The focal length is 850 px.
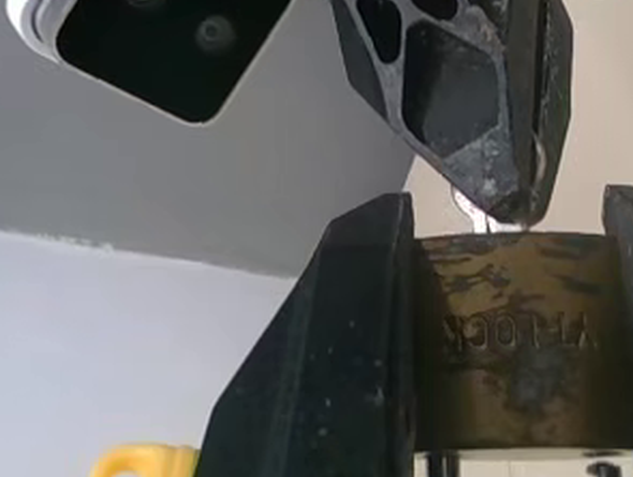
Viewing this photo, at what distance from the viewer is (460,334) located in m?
0.09

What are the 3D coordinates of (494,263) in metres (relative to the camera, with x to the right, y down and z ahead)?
(0.020, 0.003, 0.093)

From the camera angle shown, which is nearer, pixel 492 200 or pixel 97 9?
pixel 492 200

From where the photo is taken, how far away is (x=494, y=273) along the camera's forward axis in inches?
3.65

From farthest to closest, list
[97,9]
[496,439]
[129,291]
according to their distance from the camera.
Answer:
[129,291] > [97,9] > [496,439]

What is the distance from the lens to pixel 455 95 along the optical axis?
4.07 inches

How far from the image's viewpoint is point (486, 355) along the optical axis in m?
0.09

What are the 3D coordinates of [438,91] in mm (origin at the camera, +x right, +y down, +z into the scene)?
(16, -19, 105)

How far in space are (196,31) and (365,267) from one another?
0.11m

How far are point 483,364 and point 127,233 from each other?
866mm

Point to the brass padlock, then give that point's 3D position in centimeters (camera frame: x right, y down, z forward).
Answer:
[531, 342], at (2.3, 1.1, 8.9)

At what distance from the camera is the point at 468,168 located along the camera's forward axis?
10.2 centimetres

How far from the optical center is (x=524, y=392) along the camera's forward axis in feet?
0.29

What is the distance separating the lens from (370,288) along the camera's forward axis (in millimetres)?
79

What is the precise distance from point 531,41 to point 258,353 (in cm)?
5.6

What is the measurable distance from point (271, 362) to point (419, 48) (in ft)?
0.17

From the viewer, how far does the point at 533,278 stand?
0.09m
